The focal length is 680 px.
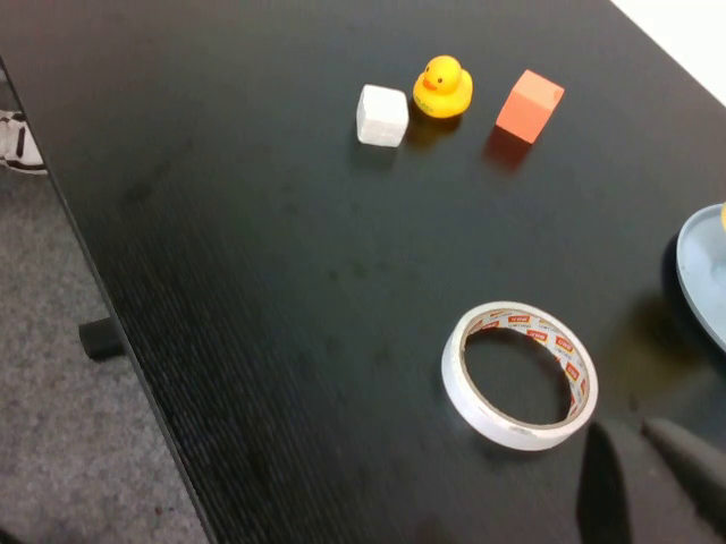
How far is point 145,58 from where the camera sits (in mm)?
487

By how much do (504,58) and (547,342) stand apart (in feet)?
0.94

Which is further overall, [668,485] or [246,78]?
[246,78]

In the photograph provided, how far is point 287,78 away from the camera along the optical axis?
0.51m

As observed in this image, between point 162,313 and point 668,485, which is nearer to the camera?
point 668,485

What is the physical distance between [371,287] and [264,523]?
0.15 meters

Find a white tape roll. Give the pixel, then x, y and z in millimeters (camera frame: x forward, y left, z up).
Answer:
[518,375], at (405, -97, -56)

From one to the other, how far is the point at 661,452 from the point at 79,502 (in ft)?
3.57

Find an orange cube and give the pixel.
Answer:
[530, 104]

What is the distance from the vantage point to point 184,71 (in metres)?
0.49

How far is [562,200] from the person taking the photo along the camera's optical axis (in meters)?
0.51

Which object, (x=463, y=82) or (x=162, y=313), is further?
(x=463, y=82)

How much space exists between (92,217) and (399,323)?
0.624 ft

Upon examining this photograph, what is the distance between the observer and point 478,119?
53.6 centimetres

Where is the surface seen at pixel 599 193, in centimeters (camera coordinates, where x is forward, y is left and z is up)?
(52.0, -18.5, 6.6)

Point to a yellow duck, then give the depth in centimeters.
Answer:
(441, 86), 50.1 centimeters

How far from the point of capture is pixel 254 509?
0.33 metres

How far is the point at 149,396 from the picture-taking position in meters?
0.35

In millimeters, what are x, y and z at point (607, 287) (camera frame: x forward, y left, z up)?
(465, -171, -5)

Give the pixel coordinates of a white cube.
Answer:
(382, 113)

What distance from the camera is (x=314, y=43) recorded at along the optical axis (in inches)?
21.32
